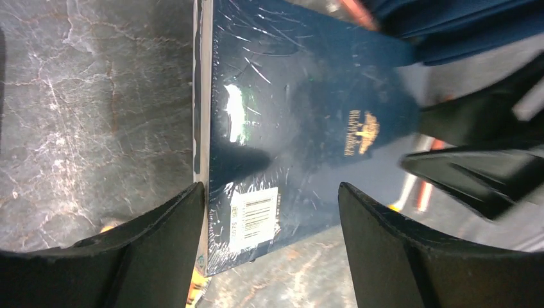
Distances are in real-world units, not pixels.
Between pixel (158, 106) and pixel (48, 21), the distance is 6.6 cm.
Seen from the camera, pixel (22, 206) lies at a depth of 15.5 cm.
The distance between the lens and pixel (361, 49) is 19.0 cm.
From the viewpoint of this photo, pixel (488, 75) is 33.6 cm away.
The estimated depth of pixel (158, 106) from the camera is 17.5 cm.
